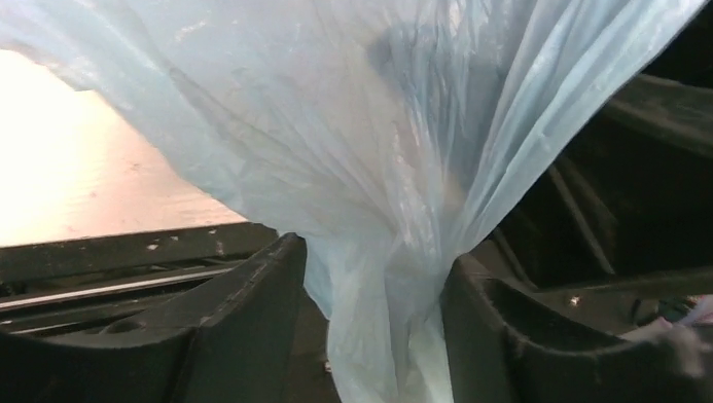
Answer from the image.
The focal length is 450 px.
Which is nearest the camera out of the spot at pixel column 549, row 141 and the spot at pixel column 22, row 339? spot at pixel column 22, row 339
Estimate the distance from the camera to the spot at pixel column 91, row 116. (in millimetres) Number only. 228
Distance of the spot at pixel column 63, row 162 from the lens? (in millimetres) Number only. 230
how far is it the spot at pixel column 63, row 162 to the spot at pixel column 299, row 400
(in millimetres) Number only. 211
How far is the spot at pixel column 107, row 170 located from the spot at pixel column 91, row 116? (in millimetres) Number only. 28
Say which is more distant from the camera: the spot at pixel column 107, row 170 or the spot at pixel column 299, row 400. spot at pixel column 299, row 400
